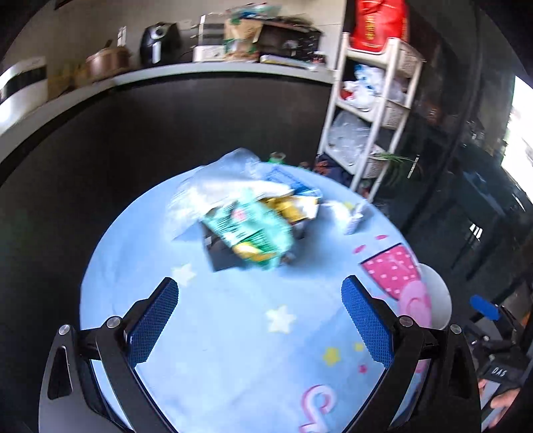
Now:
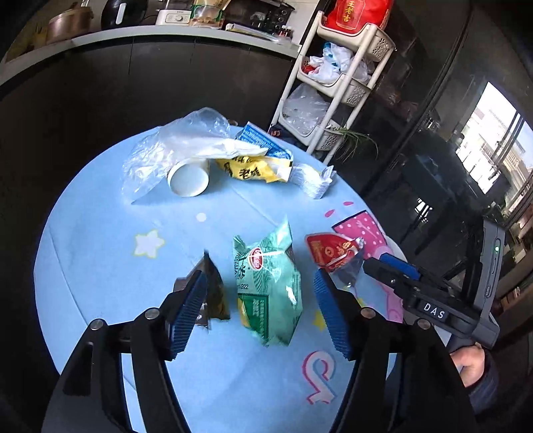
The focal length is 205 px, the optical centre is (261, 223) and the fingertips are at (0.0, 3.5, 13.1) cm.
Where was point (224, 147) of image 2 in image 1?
[252, 189]
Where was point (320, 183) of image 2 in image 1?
[349, 219]
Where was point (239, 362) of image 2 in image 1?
[243, 383]
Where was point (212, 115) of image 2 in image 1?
[243, 157]
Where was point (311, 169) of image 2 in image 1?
[341, 205]
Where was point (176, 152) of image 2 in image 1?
[208, 195]
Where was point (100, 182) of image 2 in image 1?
[146, 219]
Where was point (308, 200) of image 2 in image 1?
[339, 236]
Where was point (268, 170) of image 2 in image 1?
[293, 210]
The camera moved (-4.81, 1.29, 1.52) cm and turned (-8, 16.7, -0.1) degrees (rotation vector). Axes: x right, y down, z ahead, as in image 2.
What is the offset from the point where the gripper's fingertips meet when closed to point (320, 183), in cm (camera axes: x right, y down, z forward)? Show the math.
Match in image 1: (349, 219)
Lens distortion: too large to triangulate
Depth by eye: about 31.7 cm
Right of the camera: about 9.5 cm
Down from the camera: about -6.6 cm
From the fingertips = (right, down, depth) - fingertips = (9.5, -6.6, 31.7) - (0.0, 3.5, 13.1) = (9.5, -10.1, 18.6) cm
If I closed now, would that point be between the fingertips? no
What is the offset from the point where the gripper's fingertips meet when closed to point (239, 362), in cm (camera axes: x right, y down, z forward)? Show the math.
Match in image 1: (243, 383)
Lens distortion: noticeable, but triangulation still works here
Corrected for the turn = (243, 383) rotated by (8, -16.7, 0.1) degrees = (184, 350)
Shift in x = 184 - 239 = -55 px
Pixels from centre = 184 - 261 = -77 px
Depth = (focal length * move right - pixels from centre * move ahead) / shift = (205 * (-4.81) - (-77) * 1.52) / (-55) = (-986.05 - (-117.04)) / (-55) = -869.01 / (-55) = 15.8 cm
Right of the camera: about -2.0 cm
Down from the camera: about 12.8 cm
From the fingertips = (right, down, depth) - fingertips = (-2.0, 12.8, 15.8) - (0.0, 3.5, 13.1) = (-2.0, 9.3, 2.7) cm
If I closed now, would that point be between the fingertips? no
